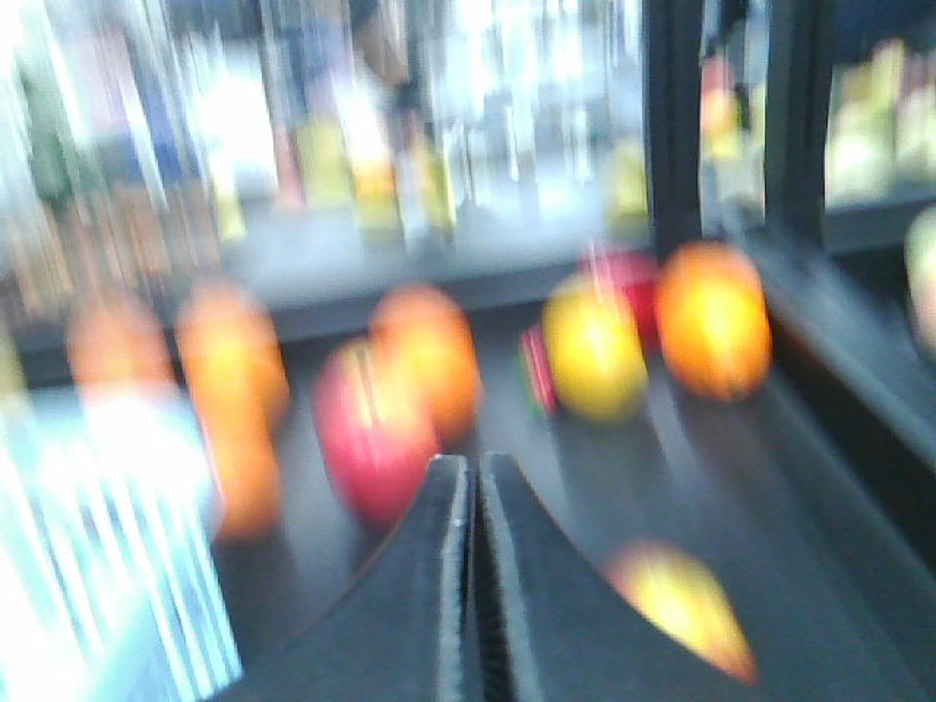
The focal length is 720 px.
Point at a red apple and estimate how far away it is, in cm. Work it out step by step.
Pixel: (378, 439)
Edge pixels: (322, 450), (429, 414)
Size in pixels = sqrt((429 - 322)**2 + (450 - 414)**2) = 113 px
True size ~ 8.6 cm
Depth = focal length * true size / size in pixels = 720 * 8.6 / 113 = 54.8 cm
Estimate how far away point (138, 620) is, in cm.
34.0
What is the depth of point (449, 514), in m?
0.095
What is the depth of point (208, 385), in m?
0.710
